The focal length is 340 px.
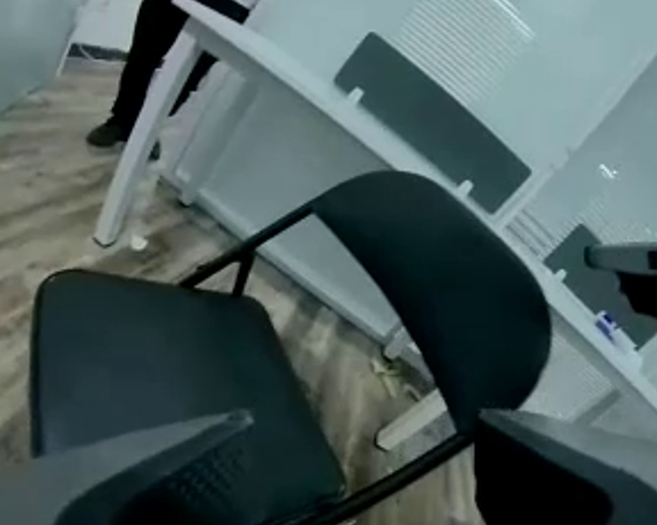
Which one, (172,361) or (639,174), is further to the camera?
(639,174)

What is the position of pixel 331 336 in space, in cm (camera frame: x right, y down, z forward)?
(1.1, 30.1, 137.2)

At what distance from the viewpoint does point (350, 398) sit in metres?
1.16

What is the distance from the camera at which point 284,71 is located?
0.67 metres

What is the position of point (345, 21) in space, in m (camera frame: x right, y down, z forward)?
(0.046, -0.858, 1.067)

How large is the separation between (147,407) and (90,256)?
0.74 meters

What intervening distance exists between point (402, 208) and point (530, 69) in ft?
3.25

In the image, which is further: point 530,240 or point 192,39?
point 530,240

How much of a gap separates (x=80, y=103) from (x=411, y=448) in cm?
208.2

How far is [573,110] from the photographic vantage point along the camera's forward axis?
1.03 metres

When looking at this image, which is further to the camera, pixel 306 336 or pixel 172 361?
pixel 306 336

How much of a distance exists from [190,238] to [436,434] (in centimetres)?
123.3

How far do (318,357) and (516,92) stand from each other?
1.21 m

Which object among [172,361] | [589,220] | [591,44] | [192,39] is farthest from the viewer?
[589,220]

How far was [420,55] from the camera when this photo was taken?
3.500ft

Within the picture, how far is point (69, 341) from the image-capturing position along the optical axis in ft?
1.19

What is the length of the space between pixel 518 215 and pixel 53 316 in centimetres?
139.8

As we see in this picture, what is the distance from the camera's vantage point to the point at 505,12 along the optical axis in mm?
947

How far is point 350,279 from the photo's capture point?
1507 mm

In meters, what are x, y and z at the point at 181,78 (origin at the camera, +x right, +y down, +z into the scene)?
(-0.365, -0.443, 0.750)

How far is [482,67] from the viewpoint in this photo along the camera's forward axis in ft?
3.41

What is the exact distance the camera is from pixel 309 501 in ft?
1.29

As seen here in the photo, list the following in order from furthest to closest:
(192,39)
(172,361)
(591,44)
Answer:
(591,44), (192,39), (172,361)
